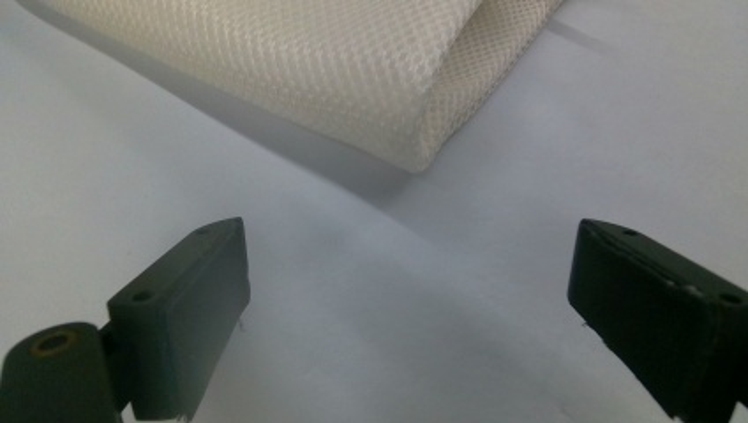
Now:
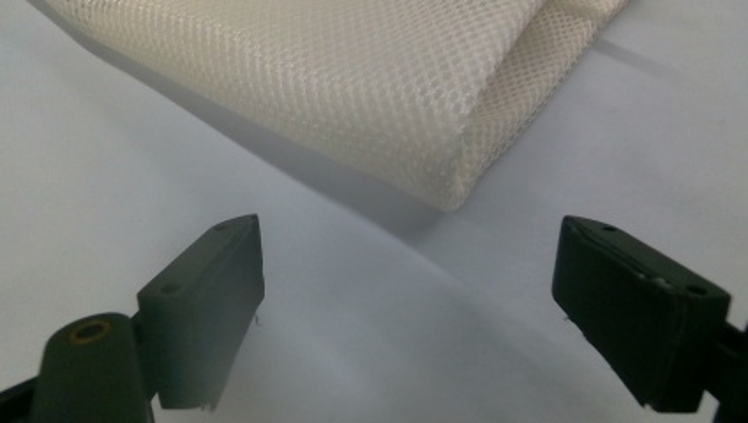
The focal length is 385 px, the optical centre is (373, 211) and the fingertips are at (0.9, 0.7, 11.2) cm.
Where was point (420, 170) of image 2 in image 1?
[386, 129]
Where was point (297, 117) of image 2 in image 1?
[267, 82]
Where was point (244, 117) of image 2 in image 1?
[213, 85]
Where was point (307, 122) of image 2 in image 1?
[277, 87]
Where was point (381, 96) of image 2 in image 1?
[349, 59]
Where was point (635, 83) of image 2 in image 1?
[585, 61]
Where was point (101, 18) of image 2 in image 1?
out of view
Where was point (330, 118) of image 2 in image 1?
[300, 83]
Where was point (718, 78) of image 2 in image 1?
[656, 58]
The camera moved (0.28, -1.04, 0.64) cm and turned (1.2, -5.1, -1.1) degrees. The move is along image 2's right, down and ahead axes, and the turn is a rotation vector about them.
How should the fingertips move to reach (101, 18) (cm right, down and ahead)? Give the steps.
Match in image 1: out of view, so can't triangulate
Estimated depth: about 17.7 cm
Right of the camera: about -12.6 cm
Down from the camera: about -9.0 cm
Offset = (right, down, depth) - fingertips = (-12.6, -9.0, 17.7) - (0.9, 0.7, 11.2) = (-13.5, -9.7, 6.5) cm
If I closed now, would that point be between the fingertips? no
